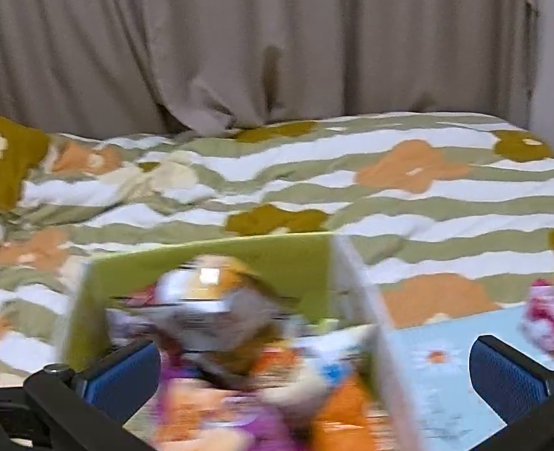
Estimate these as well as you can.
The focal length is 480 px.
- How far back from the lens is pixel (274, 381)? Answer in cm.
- Depth: 33 cm.
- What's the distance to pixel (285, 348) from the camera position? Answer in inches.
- Roughly 14 in from the viewpoint.
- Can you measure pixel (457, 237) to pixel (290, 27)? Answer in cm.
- I'd say 78 cm.
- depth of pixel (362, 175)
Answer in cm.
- Looks like 113 cm.
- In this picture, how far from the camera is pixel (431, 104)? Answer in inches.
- Looks like 59 in.
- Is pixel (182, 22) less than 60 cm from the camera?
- nope
